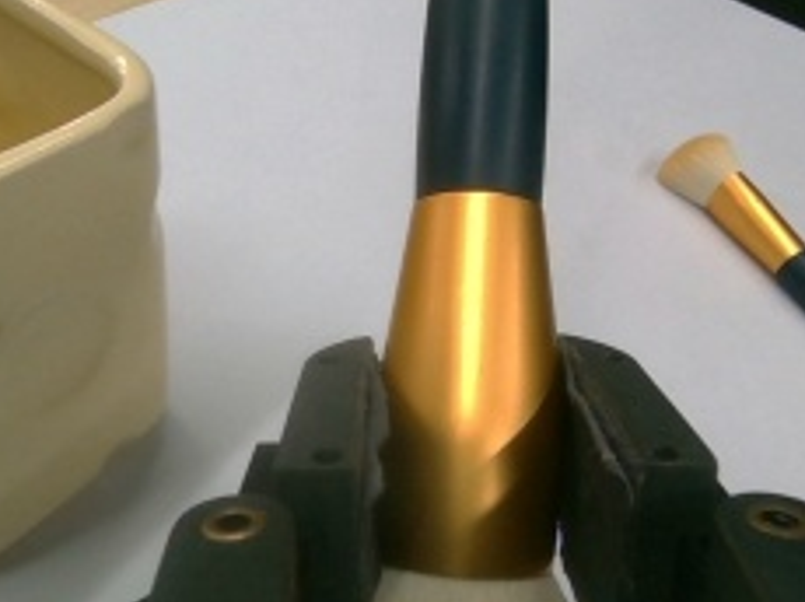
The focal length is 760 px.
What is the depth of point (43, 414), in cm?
16.4
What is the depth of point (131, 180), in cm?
14.7
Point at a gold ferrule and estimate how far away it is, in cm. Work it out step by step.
Position in the image: (467, 512)
Opposite edges: (465, 576), (482, 195)
Apparent size = √((482 − 465)² + (576 − 195)²) = 381 px
Physical size ≈ 3.9 cm
Depth = focal length × physical size ÷ apparent size = 760 × 3.9 ÷ 381 = 7.8 cm
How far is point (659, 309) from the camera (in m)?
0.297
